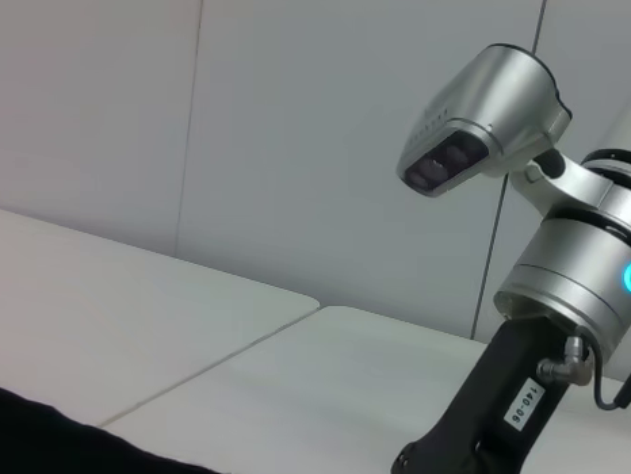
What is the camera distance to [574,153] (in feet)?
2.76

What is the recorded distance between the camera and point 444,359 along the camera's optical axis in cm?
80.0

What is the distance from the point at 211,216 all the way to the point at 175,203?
0.05 meters

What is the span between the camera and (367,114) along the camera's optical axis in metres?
0.91

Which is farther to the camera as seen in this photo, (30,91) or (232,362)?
(30,91)

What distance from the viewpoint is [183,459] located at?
1.775 feet

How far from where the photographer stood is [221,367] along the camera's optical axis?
69.9 centimetres

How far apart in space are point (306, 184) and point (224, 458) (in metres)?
0.45

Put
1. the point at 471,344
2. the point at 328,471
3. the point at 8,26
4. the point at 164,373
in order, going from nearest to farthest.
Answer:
the point at 328,471 < the point at 164,373 < the point at 471,344 < the point at 8,26

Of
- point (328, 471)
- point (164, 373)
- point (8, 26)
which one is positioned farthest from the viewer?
point (8, 26)

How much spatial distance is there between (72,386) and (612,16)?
0.60m

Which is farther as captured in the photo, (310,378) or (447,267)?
(447,267)

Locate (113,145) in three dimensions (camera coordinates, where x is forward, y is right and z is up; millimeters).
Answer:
(1023, -248, 112)

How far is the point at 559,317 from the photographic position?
39.6cm

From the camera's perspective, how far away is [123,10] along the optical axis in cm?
99.0

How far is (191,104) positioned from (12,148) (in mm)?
258

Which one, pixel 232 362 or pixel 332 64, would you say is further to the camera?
pixel 332 64

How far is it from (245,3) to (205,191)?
0.726 feet

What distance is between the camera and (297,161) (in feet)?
3.11

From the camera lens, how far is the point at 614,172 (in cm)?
43.5

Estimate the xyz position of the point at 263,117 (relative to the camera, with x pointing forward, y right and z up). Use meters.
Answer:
(0.954, -0.060, 0.138)

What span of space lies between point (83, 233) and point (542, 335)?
76.0 cm

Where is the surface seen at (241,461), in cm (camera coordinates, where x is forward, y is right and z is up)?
(54.9, -4.9, -15.0)
